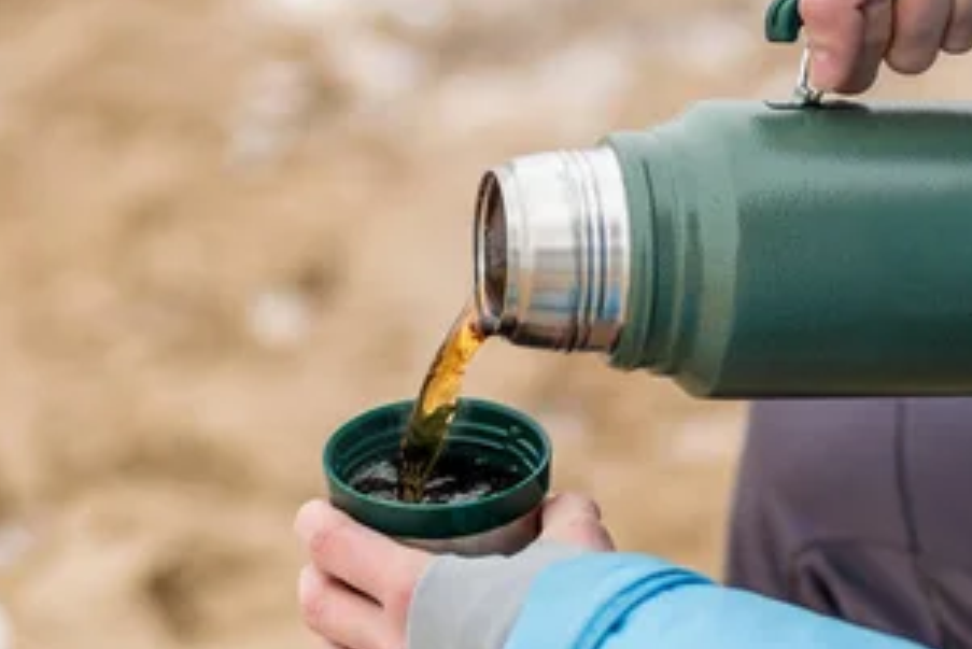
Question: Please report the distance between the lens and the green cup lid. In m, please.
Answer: 1.47

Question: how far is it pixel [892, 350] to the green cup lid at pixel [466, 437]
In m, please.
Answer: 0.18

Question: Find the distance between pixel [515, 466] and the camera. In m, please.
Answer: 1.46

